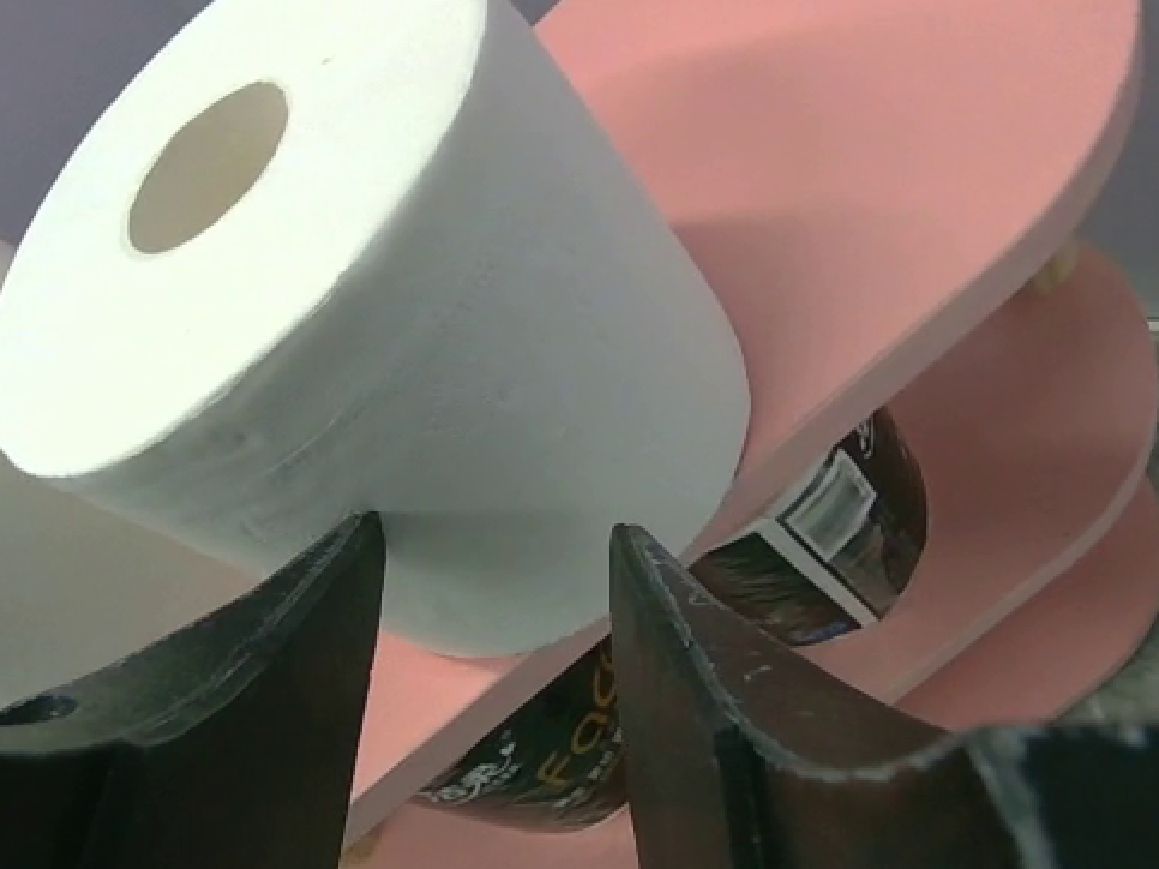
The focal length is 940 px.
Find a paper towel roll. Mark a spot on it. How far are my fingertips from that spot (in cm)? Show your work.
Where the fingertips would meet: pixel (494, 538), depth ≈ 14.9 cm
Paper towel roll: pixel (346, 265), depth ≈ 12.3 cm
Ahead = object depth − fingertip depth = 12.3 − 14.9 = -2.6 cm
Right of the fingertips ≈ -1.8 cm
Down from the fingertips ≈ -3.9 cm
Total distance = √(ahead² + right² + down²) = √((-2.6)² + (-1.8)² + (-3.9)²) = 5.0 cm
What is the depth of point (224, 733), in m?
0.076
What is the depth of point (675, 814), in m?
0.085
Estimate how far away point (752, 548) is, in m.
0.265
